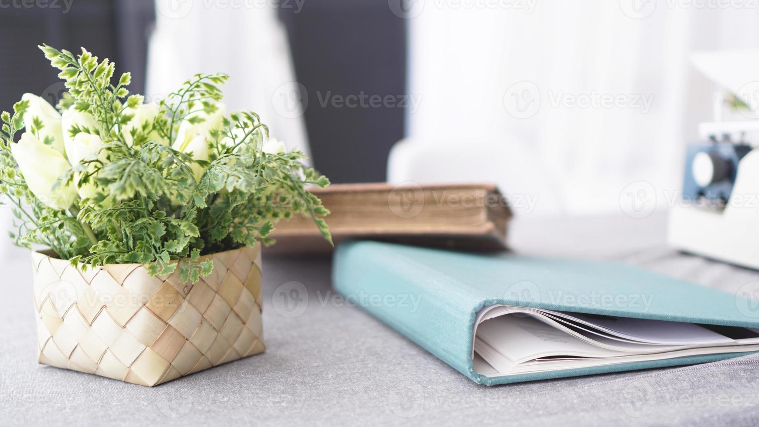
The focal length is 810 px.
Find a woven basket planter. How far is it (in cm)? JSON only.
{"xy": [148, 317], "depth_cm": 49.3}
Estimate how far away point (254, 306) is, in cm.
55.1
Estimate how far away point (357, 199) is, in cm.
67.7
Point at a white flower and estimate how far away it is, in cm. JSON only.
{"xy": [43, 171], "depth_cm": 47.3}
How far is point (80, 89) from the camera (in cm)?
48.0
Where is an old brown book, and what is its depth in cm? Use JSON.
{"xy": [402, 217], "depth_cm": 68.2}
